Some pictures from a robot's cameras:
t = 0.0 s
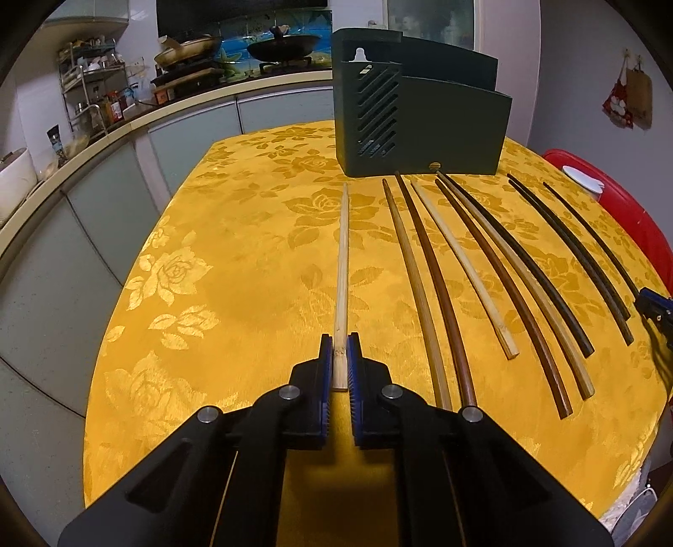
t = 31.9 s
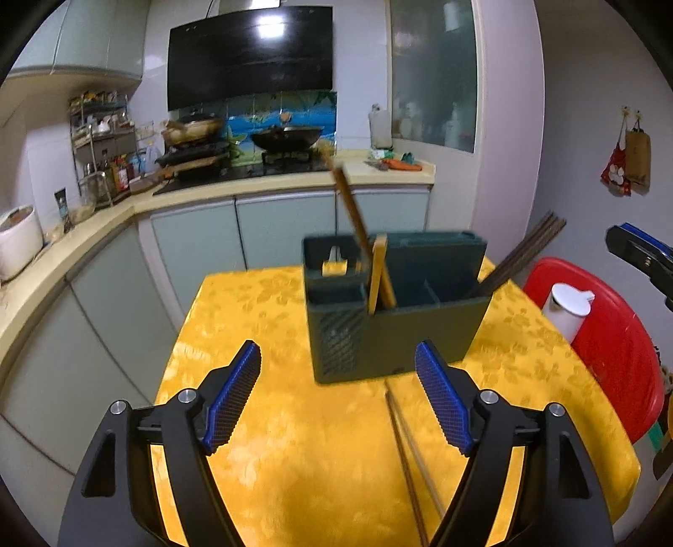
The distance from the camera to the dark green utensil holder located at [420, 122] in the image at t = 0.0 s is 9 inches.
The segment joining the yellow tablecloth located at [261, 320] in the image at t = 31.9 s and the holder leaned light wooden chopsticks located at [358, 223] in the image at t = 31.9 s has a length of 11 inches.
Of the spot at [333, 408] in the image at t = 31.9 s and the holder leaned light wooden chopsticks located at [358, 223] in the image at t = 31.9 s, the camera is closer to the holder leaned light wooden chopsticks located at [358, 223] in the image at t = 31.9 s.
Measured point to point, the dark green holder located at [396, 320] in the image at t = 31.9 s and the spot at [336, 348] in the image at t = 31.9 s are 3 inches apart.
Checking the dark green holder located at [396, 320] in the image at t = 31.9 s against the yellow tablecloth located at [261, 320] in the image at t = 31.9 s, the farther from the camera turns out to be the yellow tablecloth.
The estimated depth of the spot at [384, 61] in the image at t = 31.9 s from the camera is 41 inches.
